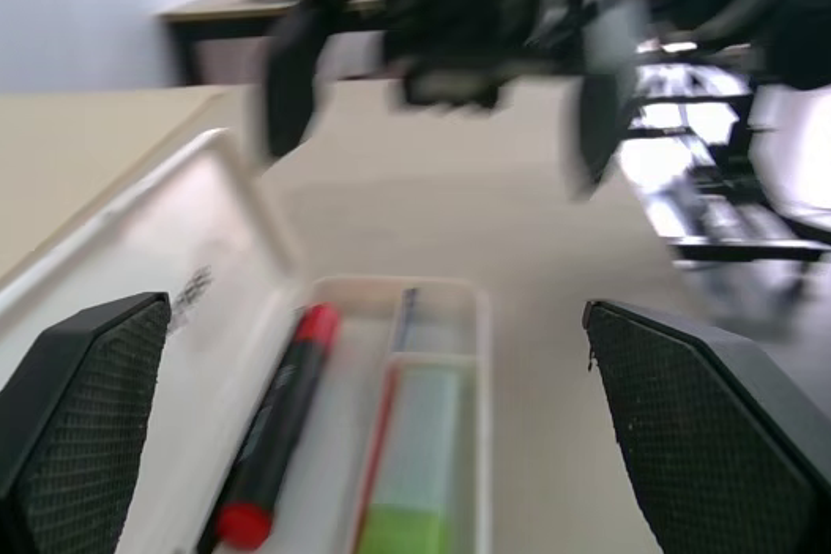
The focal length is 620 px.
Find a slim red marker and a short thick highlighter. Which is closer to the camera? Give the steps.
Slim red marker: at (272, 430), depth ≈ 25.8 cm
Short thick highlighter: at (412, 523), depth ≈ 21.8 cm
Compare the depths: 21.8 < 25.8
Answer: short thick highlighter
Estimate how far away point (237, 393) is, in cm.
27.9
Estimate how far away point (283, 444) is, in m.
0.254
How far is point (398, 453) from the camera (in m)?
0.249
